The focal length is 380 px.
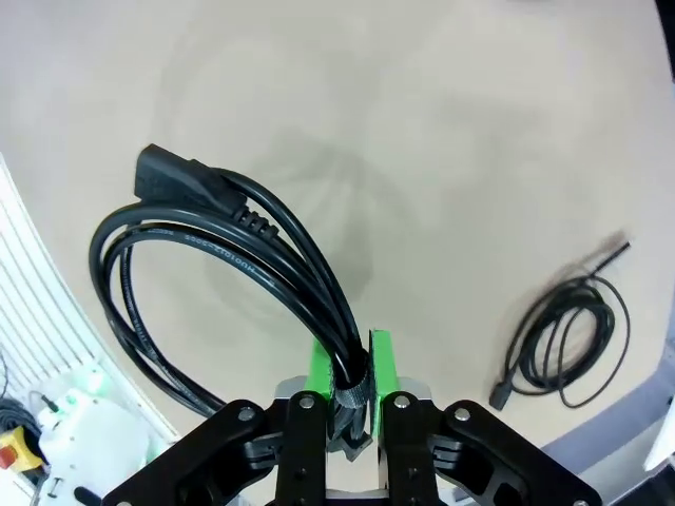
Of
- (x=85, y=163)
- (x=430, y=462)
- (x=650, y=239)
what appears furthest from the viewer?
(x=650, y=239)

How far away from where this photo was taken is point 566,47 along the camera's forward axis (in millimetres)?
224

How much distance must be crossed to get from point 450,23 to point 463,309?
0.733 feet

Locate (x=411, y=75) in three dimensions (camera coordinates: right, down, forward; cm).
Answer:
(4.8, -12.4, 22.8)

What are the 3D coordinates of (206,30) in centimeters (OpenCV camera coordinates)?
(-8.4, -14.9, 20.1)

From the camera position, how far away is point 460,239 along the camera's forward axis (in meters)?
0.282

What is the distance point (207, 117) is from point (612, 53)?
12.91 inches

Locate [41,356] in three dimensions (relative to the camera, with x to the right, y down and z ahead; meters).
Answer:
(-0.460, 0.145, 0.450)

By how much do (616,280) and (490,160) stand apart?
20.9 cm

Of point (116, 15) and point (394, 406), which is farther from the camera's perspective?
point (116, 15)

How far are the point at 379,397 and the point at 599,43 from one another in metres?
0.321

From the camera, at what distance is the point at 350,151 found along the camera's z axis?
0.246 meters

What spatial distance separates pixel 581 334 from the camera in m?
0.344

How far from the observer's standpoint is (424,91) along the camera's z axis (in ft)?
0.766

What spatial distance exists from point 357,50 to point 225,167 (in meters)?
0.115

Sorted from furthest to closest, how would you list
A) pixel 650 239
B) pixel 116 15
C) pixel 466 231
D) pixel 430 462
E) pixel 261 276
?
pixel 650 239, pixel 466 231, pixel 116 15, pixel 261 276, pixel 430 462

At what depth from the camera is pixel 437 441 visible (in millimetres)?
94

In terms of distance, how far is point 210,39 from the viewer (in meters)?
0.204

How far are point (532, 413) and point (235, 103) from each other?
0.436 meters

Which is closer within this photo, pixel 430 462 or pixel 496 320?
pixel 430 462

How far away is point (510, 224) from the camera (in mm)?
281

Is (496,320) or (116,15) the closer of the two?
(116,15)

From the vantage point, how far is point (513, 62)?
0.750 feet
